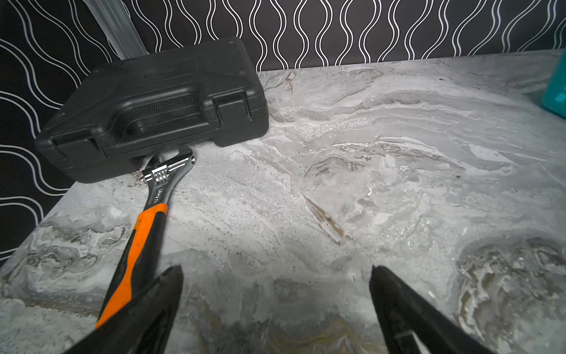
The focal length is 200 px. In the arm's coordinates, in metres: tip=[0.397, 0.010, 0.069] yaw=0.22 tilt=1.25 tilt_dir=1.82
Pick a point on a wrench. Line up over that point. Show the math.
Wrench: pixel (155, 196)
Where the gripper would land: (285, 307)
Offset right in the image ≈ -0.126 m
Offset up in the image ≈ 0.088 m
Image right, in the arm's axes = (cos(yaw), sin(yaw)) = (cos(0.22), sin(0.22)) = (0.976, 0.218)
Image up, in the arm's axes = (-sin(yaw), cos(yaw)) = (-0.218, 0.976)
Move = offset right × image right + offset up × image up = -0.126 × (0.976, 0.218) + 0.088 × (-0.218, 0.976) = (-0.142, 0.058) m
Target = tip + move = (0.397, 0.010) + (-0.142, 0.058) = (0.255, 0.068) m
Distance to move = √((-0.142)² + 0.058²) = 0.153 m
Already lined up (within 0.02 m)? 0.153 ≥ 0.02, so no
